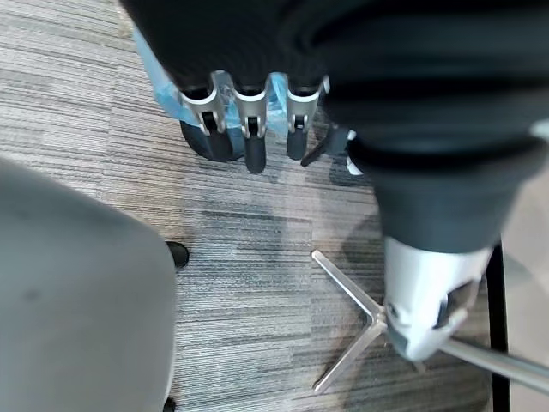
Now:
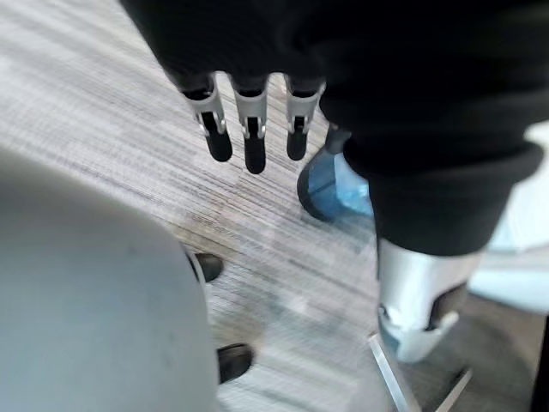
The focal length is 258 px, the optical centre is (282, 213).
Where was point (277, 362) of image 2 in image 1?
[223, 314]
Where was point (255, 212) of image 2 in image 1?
[142, 175]
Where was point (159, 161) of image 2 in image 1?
[2, 155]
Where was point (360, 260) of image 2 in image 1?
[280, 189]
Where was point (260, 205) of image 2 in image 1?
[145, 166]
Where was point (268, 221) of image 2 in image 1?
[163, 180]
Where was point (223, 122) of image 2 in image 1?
on the gripper
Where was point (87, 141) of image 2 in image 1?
out of view
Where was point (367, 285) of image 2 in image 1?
[295, 210]
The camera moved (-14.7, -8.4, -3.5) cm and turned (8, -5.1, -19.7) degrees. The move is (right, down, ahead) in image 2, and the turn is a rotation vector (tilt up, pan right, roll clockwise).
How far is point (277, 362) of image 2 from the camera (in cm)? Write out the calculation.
In image 1: (223, 314)
Lens distortion: small
Corrected for the turn = (223, 314) rotated by (-8, 5.1, 19.7) degrees = (206, 331)
Shift in x = 206 - 277 = -71 px
Pixels from centre = 206 - 282 = -76 px
Depth = (focal length × move right - pixels from centre × move ahead) / shift = (258 × (-14.7) - (-76) × (-3.5)) / (-71) = (-3792.6 - 266) / (-71) = -4058.6 / (-71) = 57.2 cm
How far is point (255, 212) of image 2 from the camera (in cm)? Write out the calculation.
In image 1: (142, 175)
Lens distortion: small
Corrected for the turn = (142, 175) rotated by (-8, 5.1, 19.7) degrees = (186, 173)
Shift in x = 186 - 255 = -69 px
Pixels from centre = 186 - 282 = -96 px
Depth = (focal length × move right - pixels from centre × move ahead) / shift = (258 × (-14.7) - (-96) × (-3.5)) / (-69) = (-3792.6 - 336) / (-69) = -4128.6 / (-69) = 59.8 cm
